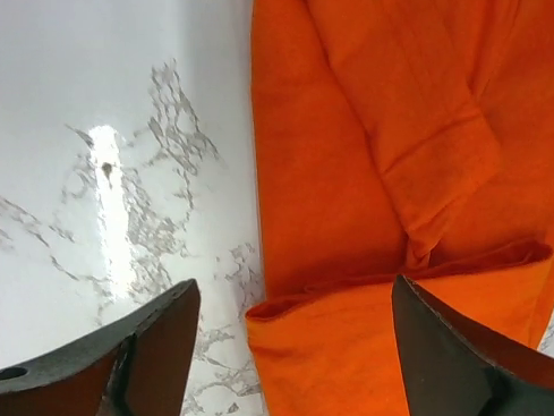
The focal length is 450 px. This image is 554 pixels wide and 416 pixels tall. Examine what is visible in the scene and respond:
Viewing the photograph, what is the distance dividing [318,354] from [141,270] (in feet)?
0.348

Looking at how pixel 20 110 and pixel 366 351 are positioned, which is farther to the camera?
pixel 366 351

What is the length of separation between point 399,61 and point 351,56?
22 millimetres

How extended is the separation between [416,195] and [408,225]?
0.051 ft

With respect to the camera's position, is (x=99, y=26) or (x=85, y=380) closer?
(x=85, y=380)

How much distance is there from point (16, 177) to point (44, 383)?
0.566ft

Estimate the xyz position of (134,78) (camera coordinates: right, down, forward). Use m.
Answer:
(-0.063, -0.057, 0.204)

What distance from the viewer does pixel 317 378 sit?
0.826 feet

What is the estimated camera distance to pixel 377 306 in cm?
22.8

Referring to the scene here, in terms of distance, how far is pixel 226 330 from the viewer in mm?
250

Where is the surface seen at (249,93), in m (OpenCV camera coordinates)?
(-0.012, -0.054, 0.212)

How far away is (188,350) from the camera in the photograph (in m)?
0.131

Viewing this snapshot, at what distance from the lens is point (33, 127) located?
0.204 meters

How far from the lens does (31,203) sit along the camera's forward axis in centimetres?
21.4

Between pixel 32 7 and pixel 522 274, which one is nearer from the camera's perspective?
pixel 32 7

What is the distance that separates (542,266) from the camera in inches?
8.84

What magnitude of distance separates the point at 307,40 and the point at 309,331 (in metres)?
0.142

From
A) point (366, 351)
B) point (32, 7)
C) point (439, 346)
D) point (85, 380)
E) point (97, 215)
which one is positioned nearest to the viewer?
point (85, 380)

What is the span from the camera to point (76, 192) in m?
0.215

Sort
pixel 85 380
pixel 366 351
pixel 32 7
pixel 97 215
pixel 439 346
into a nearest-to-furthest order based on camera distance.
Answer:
pixel 85 380, pixel 439 346, pixel 32 7, pixel 97 215, pixel 366 351

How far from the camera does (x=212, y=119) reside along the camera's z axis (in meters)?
0.214

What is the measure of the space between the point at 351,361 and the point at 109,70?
192mm

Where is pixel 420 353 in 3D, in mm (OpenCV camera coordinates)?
(37, 37, 110)
